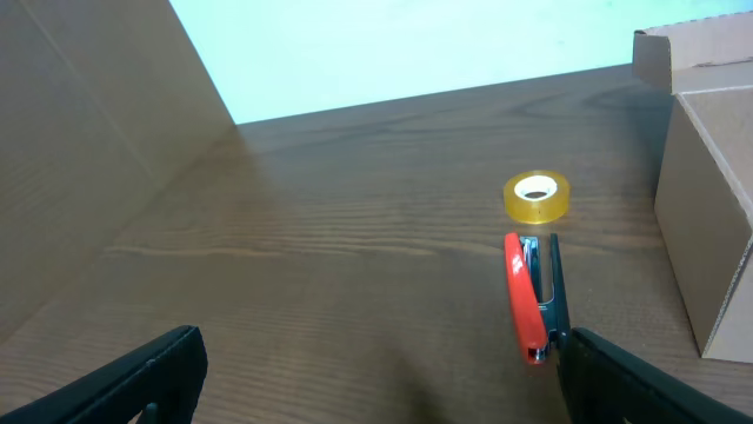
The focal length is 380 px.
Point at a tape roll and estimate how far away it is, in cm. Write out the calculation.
Pixel: (537, 190)
Endpoints: (504, 197), (568, 197)
Size in pixels = 568 - 504 = 64 px
Actual size ~ 5.3 cm
Depth = focal length * actual size / size in pixels = 380 * 5.3 / 64 = 31.5 cm
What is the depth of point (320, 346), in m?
0.29
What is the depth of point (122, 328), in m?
0.37
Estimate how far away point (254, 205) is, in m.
0.49
